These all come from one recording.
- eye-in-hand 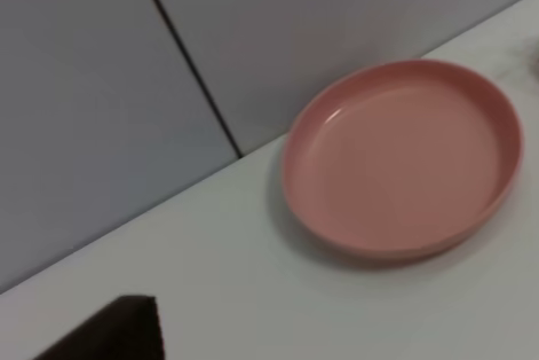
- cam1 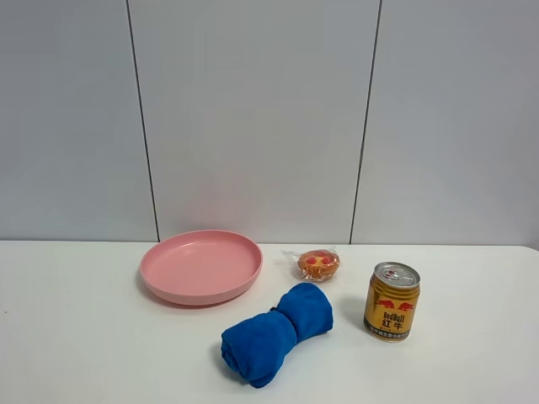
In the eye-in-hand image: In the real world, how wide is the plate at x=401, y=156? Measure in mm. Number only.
195
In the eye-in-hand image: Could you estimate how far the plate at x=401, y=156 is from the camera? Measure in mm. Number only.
574
